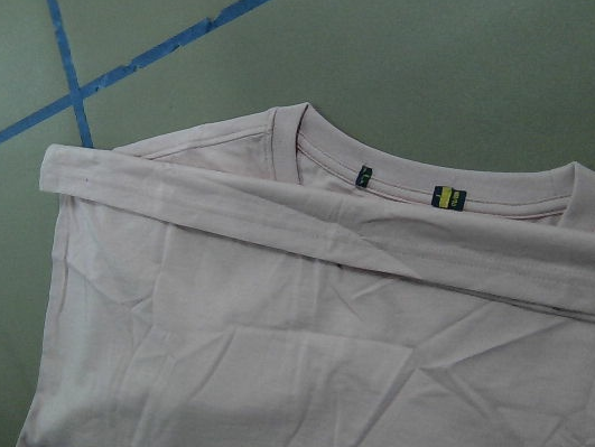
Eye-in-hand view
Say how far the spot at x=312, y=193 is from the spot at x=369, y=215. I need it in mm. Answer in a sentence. Taking depth into account, the spot at x=312, y=193 and the spot at x=369, y=215 are 39 millimetres apart.
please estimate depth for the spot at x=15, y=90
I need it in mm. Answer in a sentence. The estimated depth of the spot at x=15, y=90 from the camera is 425 millimetres.
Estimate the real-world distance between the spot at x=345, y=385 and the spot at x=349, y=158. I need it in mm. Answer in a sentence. The distance separating the spot at x=345, y=385 and the spot at x=349, y=158 is roughly 138 millimetres.
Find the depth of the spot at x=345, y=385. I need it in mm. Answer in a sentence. From the look of it, the spot at x=345, y=385 is 313 millimetres from the camera.
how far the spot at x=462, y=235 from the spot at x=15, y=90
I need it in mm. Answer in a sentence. The 3D distance between the spot at x=462, y=235 and the spot at x=15, y=90 comes to 372 millimetres.
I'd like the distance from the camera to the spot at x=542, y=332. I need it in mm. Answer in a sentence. Measured from the camera, the spot at x=542, y=332 is 280 millimetres away.
